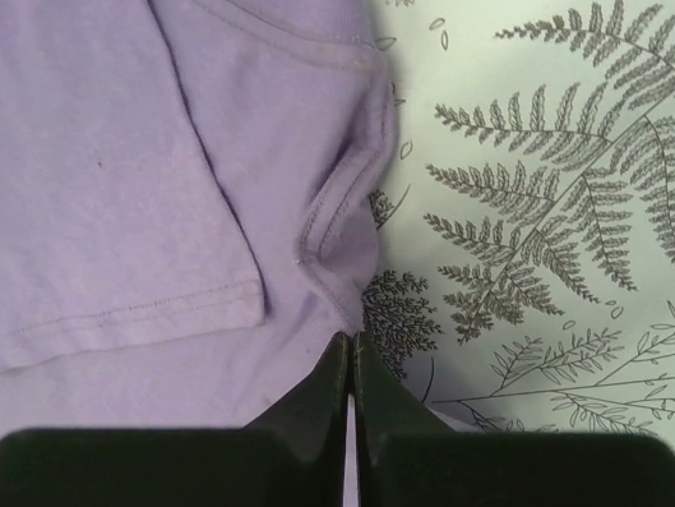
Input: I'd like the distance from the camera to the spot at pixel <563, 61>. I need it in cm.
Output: 15.2 cm
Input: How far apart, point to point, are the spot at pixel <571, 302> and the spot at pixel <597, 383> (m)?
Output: 0.037 m
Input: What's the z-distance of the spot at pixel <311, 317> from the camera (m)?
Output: 0.209 m
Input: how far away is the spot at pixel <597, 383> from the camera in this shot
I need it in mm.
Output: 185 mm
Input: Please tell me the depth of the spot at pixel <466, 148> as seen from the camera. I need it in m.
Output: 0.169 m
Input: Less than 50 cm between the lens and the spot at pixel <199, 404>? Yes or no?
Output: Yes
